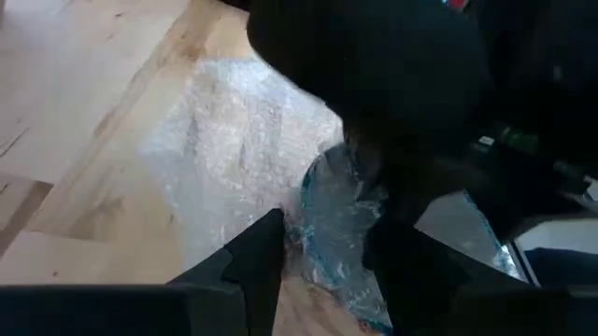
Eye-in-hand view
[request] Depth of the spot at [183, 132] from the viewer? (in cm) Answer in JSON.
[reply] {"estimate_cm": 20.8}
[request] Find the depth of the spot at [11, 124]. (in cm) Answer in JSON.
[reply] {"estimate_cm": 17.7}
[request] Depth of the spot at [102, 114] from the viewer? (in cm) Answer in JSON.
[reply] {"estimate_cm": 20.0}
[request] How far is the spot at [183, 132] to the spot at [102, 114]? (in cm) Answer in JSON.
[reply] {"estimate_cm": 5.3}
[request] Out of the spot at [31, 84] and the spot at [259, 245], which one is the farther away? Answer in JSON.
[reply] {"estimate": "spot at [31, 84]"}
